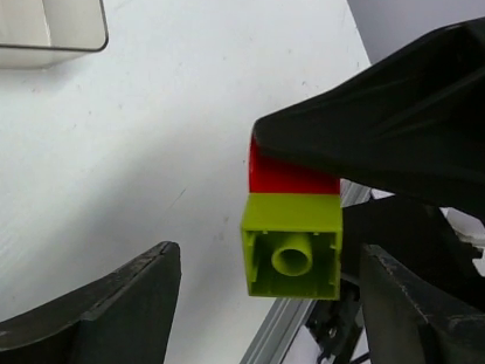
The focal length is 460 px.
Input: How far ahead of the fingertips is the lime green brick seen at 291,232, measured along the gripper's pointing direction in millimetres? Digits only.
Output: 7
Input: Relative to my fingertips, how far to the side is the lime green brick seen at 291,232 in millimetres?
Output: 8 to the right
